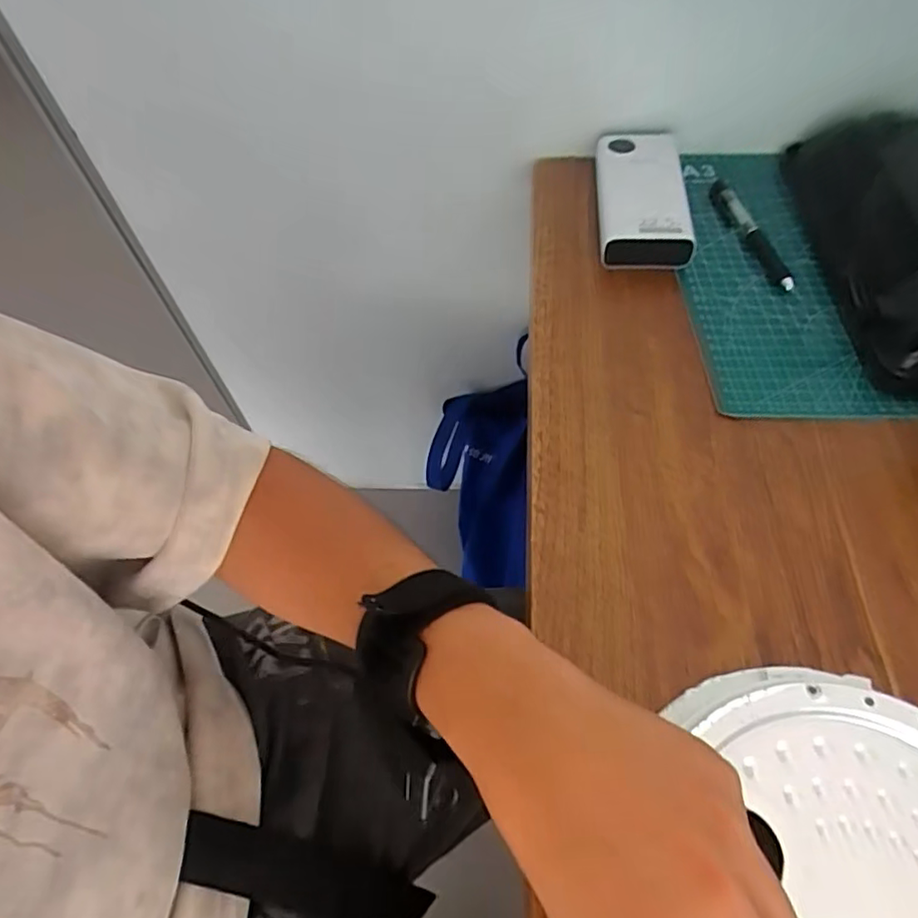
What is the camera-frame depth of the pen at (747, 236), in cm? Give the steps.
Edge pixels: (712, 184), (790, 292)
Physical size across the view ~ 10.4 cm
Size in the image = sqrt((790 - 712)**2 + (292 - 184)**2) = 133 px
Focal length ~ 610 px
Depth = focal length * physical size / size in the image = 610 * 10.4 / 133 = 47.7 cm
